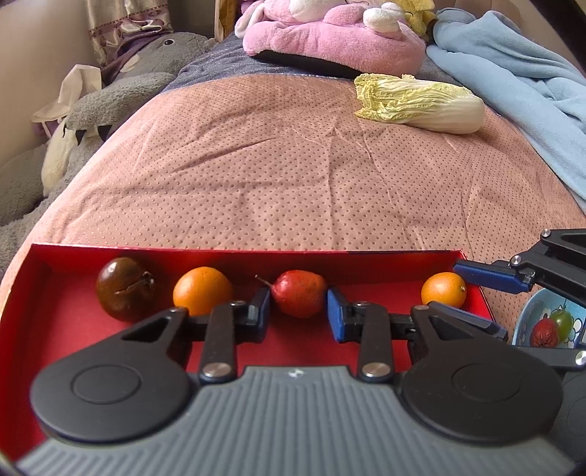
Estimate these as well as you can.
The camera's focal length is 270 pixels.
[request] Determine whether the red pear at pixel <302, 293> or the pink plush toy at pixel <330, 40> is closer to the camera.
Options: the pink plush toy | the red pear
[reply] the red pear
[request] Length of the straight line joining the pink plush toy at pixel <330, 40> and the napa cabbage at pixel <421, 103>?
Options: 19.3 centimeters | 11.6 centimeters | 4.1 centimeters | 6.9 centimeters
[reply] 19.3 centimeters
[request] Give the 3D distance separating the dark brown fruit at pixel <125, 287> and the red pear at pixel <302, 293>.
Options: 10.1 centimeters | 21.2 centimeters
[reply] 10.1 centimeters
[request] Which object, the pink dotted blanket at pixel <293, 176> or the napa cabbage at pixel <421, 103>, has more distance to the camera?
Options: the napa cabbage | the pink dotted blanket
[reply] the napa cabbage
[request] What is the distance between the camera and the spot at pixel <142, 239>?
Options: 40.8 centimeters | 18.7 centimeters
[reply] 18.7 centimeters
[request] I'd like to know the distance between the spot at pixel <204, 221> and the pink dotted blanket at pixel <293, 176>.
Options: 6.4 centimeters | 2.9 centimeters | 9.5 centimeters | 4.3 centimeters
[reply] 9.5 centimeters
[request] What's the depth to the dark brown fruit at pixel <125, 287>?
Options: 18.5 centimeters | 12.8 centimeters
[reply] 12.8 centimeters
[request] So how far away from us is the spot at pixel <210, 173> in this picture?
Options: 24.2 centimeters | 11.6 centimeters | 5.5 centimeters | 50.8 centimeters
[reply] 24.2 centimeters
